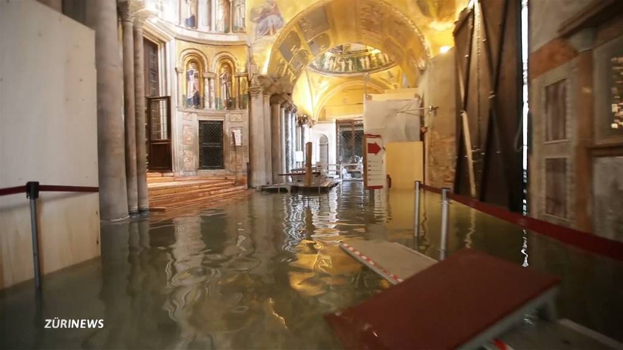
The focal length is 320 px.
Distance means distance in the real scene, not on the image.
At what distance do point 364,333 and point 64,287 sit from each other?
2922 millimetres

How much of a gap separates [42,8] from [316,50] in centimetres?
1705

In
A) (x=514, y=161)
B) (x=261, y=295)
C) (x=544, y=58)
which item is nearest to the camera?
(x=261, y=295)

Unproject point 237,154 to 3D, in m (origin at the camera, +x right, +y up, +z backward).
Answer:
(-4.39, 1.25, -18.91)

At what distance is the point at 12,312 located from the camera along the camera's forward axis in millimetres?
2559

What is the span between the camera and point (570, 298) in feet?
8.87

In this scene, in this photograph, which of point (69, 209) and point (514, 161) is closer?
point (69, 209)

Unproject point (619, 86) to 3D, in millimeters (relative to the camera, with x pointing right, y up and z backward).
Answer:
(3289, 945, -3395)

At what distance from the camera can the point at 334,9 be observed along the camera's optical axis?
15.1 m

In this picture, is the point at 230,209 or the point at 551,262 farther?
the point at 230,209

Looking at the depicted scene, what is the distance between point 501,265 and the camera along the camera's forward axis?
2.08 meters

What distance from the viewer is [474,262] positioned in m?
2.23

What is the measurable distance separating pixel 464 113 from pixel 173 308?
809 centimetres

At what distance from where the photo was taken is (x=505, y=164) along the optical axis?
20.2 ft

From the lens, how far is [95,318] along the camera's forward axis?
244 centimetres

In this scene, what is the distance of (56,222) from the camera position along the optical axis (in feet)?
11.6

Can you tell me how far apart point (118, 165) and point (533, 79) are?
7.88 m

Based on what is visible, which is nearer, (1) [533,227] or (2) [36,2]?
(1) [533,227]

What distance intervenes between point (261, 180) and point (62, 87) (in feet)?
40.4

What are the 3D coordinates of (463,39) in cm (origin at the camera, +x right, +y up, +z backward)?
(420, 375, -877)

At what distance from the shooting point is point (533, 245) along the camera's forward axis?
4.36 m

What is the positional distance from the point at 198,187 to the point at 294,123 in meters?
13.2

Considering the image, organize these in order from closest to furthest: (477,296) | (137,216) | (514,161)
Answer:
(477,296) → (514,161) → (137,216)
